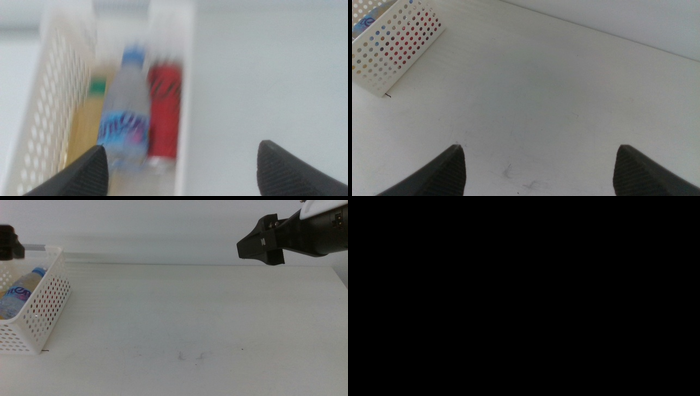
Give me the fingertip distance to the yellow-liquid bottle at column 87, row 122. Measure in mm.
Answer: The yellow-liquid bottle at column 87, row 122 is 281 mm away.
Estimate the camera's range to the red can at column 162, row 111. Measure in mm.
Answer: It's roughly 329 mm from the lens.
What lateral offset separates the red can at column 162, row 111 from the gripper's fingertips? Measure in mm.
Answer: Estimate: 19 mm left.
